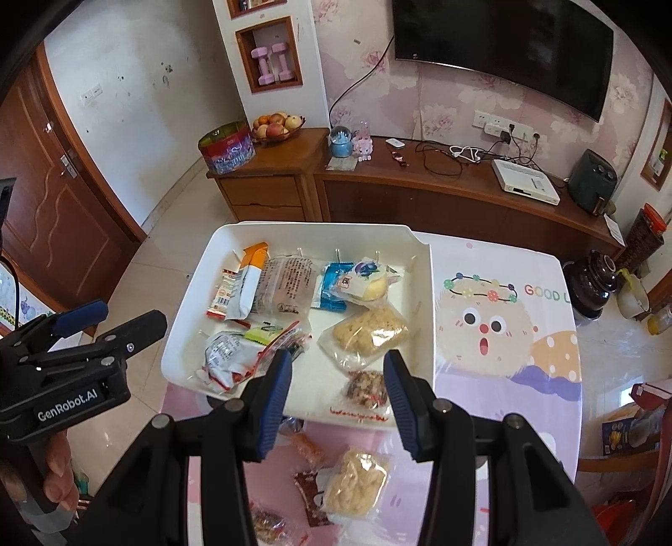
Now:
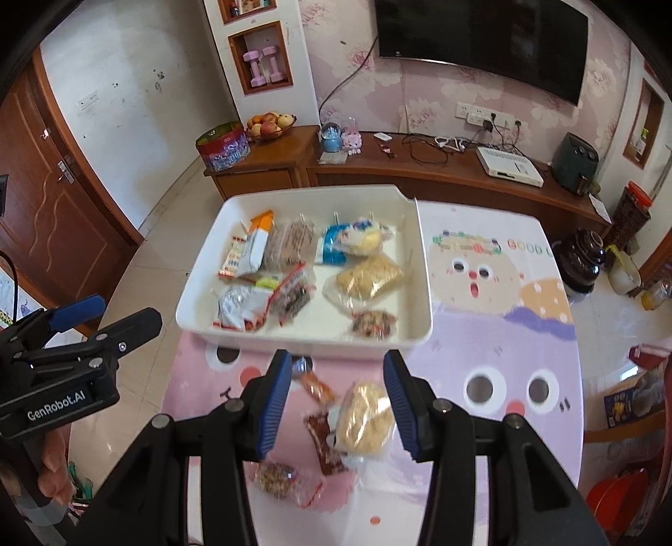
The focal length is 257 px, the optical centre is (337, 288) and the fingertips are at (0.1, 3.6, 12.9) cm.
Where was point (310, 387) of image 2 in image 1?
[299, 447]
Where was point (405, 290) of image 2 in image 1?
[409, 346]
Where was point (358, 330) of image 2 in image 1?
[353, 397]
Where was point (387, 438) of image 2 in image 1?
[374, 504]
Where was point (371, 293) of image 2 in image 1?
[371, 350]
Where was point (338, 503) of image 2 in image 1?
out of view
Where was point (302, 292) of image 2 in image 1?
[294, 347]
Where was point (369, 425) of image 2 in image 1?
[357, 491]
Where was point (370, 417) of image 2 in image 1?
[359, 484]
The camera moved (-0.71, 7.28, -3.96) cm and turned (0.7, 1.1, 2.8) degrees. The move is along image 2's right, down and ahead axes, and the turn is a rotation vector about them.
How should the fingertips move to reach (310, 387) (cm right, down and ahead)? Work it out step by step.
Match in image 1: (299, 447)
Lens distortion: too large to triangulate
Depth by eye: about 30.1 cm
Right of the camera: about -3.3 cm
Down from the camera: about 12.2 cm
Offset = (right, down, depth) - fingertips = (-3.3, 12.2, 30.1) - (0.1, 3.6, 12.9) = (-3.4, 8.6, 17.2) cm
Is that point where the fingertips would close? no
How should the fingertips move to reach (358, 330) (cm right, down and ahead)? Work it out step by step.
Match in image 1: (353, 397)
Lens distortion: too large to triangulate
Depth by eye: about 30.8 cm
Right of the camera = (x - centre x) * depth / focal length = (358 - 337) * 30.8 / 257 = 2.5 cm
Down from the camera = (y - centre y) * depth / focal length = (330 - 288) * 30.8 / 257 = 5.0 cm
Offset = (right, down, depth) - fingertips = (2.5, 5.0, 30.8) - (0.1, 3.6, 12.9) = (2.4, 1.4, 17.9) cm
Is that point where the fingertips would close? no
